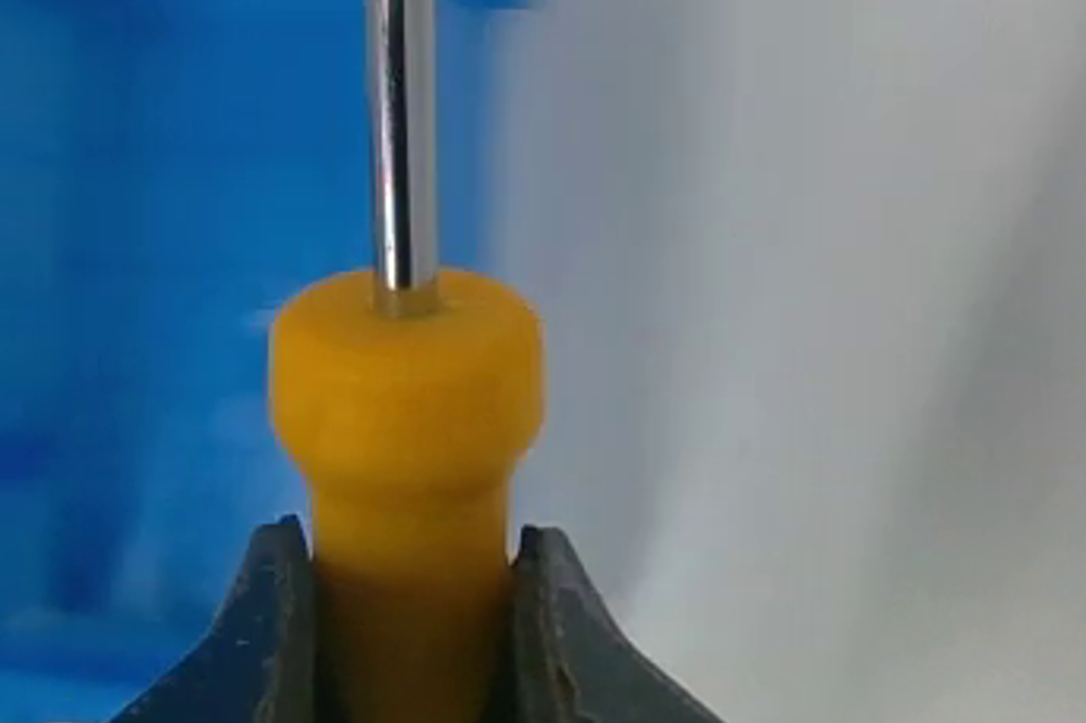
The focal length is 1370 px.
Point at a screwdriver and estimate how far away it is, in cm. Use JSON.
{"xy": [402, 446], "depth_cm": 11.4}
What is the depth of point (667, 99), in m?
0.359
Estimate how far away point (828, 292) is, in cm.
34.7
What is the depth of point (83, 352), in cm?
40.2
